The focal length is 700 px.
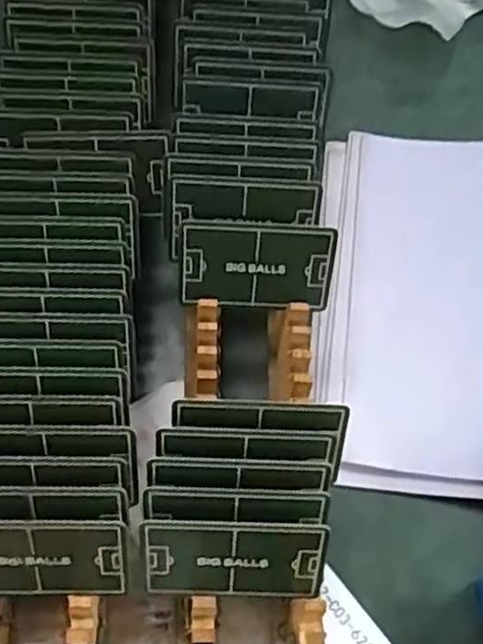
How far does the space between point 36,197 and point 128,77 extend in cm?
9.6

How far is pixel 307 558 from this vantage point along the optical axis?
31.8cm

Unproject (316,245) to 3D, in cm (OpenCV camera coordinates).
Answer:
(4.0, -4.1, 37.5)

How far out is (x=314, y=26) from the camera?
0.437 metres

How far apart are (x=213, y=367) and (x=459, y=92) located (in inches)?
12.80

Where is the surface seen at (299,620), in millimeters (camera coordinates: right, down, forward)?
(28, 143, 332)

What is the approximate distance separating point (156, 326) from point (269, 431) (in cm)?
15.3

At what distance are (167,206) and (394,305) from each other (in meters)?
0.191

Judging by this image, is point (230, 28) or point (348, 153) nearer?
point (230, 28)

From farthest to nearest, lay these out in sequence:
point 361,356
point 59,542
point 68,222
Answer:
1. point 361,356
2. point 68,222
3. point 59,542

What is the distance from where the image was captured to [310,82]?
414 millimetres

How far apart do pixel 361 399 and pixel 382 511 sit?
7.6 cm

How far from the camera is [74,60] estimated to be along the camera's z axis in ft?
1.345

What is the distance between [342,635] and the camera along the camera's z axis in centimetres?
38.9

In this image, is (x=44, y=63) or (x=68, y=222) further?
(x=44, y=63)

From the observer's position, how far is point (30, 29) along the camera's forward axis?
416mm

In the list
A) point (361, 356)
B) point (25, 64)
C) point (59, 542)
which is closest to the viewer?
point (59, 542)

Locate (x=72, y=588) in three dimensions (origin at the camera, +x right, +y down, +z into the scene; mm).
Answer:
(-79, 125, 323)

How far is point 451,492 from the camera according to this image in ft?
1.379

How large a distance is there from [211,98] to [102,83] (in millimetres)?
64

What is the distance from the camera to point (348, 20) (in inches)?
22.01

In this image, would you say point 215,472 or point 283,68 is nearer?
point 215,472

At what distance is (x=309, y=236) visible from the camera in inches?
14.62
